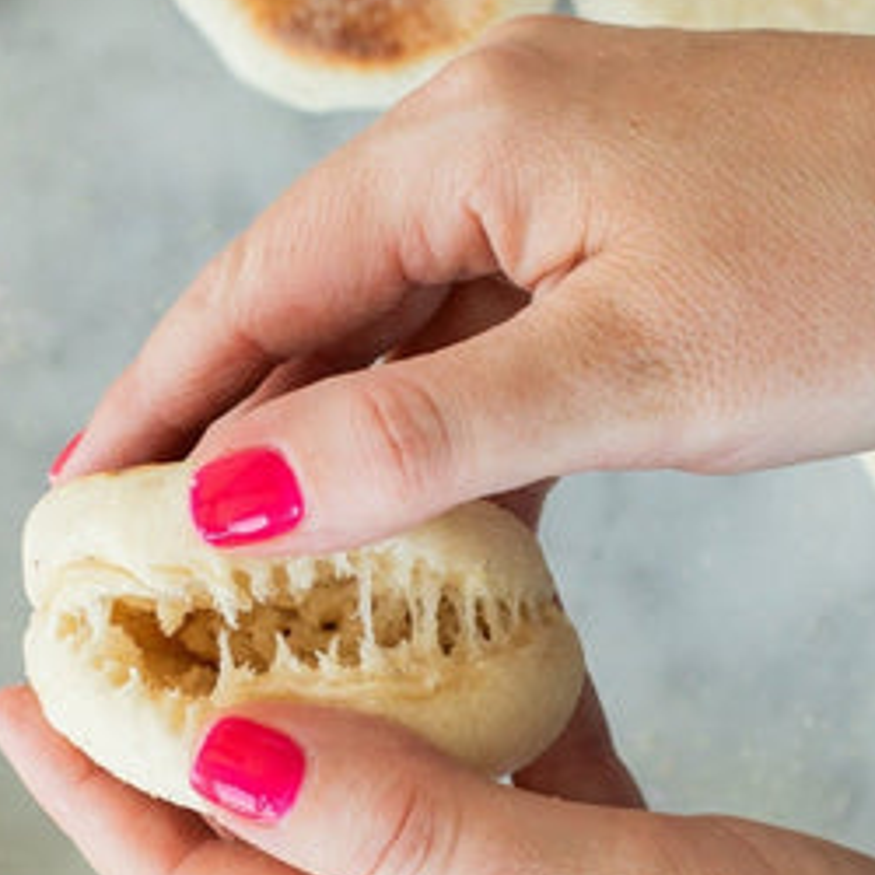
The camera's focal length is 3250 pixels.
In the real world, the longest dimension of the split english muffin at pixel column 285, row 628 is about 8.2 centimeters.
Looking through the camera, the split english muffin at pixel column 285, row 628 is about 48.9 centimeters away.
